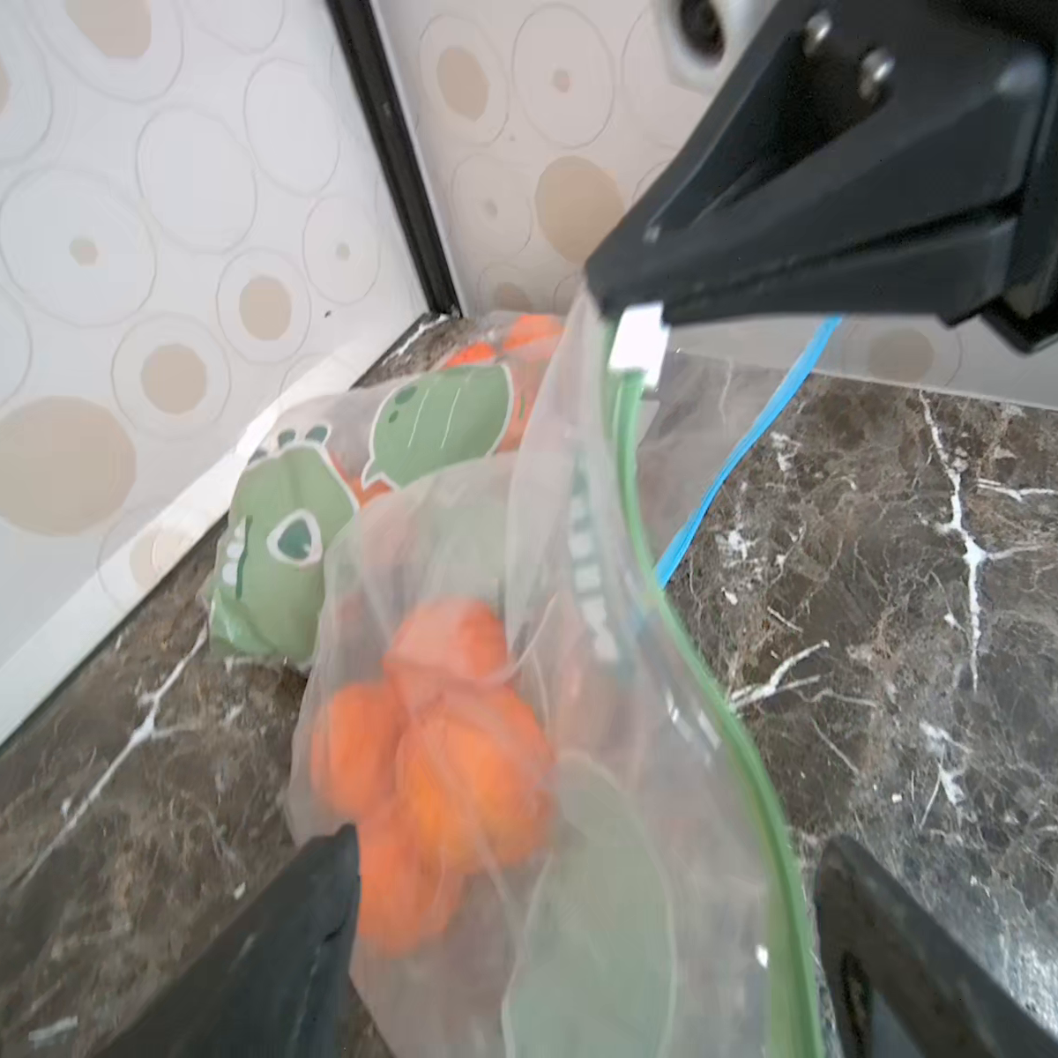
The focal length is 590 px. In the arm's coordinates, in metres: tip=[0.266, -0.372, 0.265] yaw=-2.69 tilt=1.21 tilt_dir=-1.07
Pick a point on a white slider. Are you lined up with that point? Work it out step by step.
White slider: pixel (638, 332)
Spot straight below the gripper: (656, 1018)
Gap right in the picture ≈ 0.017 m (measured parallel to the ground, though from here the point appears left of the landing spot)
Gap up in the picture ≈ 0.086 m
Picture right, in the arm's axes = (cos(yaw), sin(yaw)) = (cos(-2.69), sin(-2.69)) = (-0.900, -0.436)
Picture up, in the arm's axes = (-sin(yaw), cos(yaw)) = (0.436, -0.900)
Move = gap right · picture right + gap up · picture up = 0.017 · (-0.900, -0.436) + 0.086 · (0.436, -0.900) = (0.022, -0.085) m
New position = tip + move = (0.266, -0.372) + (0.022, -0.085) = (0.288, -0.457) m
Distance to move = √(0.022² + (-0.085)²) = 0.088 m
Lined up (within 0.02 m)? 0.088 ≥ 0.02, so no
